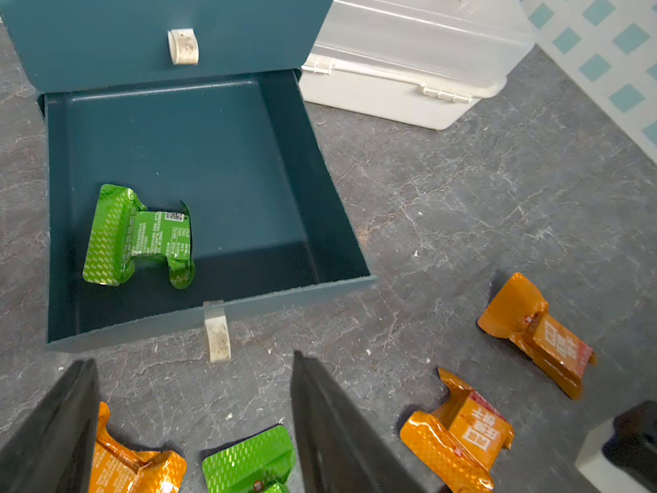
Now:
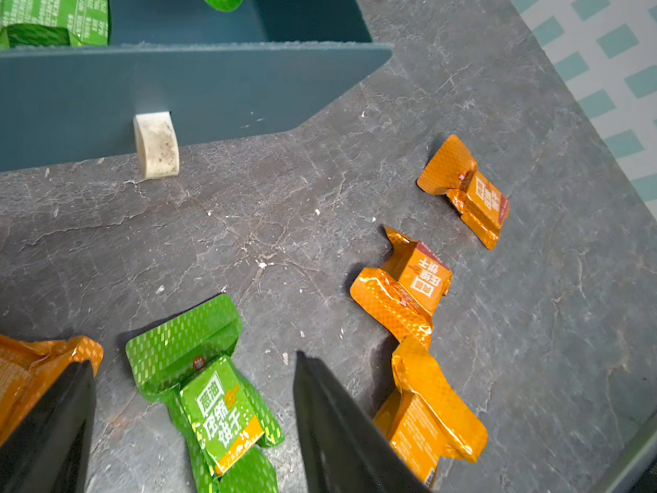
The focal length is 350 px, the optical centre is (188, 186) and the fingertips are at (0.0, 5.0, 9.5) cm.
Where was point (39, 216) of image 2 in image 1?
[145, 351]
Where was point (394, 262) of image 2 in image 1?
[448, 408]
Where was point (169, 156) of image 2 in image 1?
[224, 349]
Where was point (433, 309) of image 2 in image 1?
[489, 463]
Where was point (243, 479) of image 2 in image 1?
out of view
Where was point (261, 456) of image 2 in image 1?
out of view
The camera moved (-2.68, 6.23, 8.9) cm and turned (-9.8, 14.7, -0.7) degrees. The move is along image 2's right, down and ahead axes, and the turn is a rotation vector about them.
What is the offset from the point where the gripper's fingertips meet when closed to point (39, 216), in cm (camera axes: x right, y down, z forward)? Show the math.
In image 1: (145, 351)
Lens distortion: small, but non-square pixels can throw off triangulation
Depth ≈ 20.3 cm
Right of the camera ≈ -8.7 cm
Down from the camera ≈ 1.6 cm
From the fingertips = (right, down, depth) − fingertips = (-8.7, 1.6, 20.3) − (0.0, 5.0, 9.5) = (-8.7, -3.4, 10.8) cm
Would the fingertips close on that exact spot? no
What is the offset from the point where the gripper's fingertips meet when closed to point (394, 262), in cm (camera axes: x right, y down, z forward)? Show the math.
In image 1: (448, 408)
Lens distortion: small
With the camera's turn undone = (448, 408) rotated by (9.8, -14.7, 0.7) degrees = (313, 312)
Shift in x = 313 − 394 = -81 px
Pixels from centre = 313 − 188 = 125 px
Depth = (focal length × move right − pixels from centre × move ahead) ÷ shift = (350 × (-2.68) − 125 × 8.9) ÷ (-81) = (-938 − 1112.5) ÷ (-81) = -2050.5 ÷ (-81) = 25.3 cm
Right of the camera ≈ 14.9 cm
Down from the camera ≈ 5.2 cm
From the fingertips = (right, down, depth) − fingertips = (14.9, 5.2, 25.3) − (0.0, 5.0, 9.5) = (14.9, 0.2, 15.8) cm
Would the fingertips close on that exact spot? no
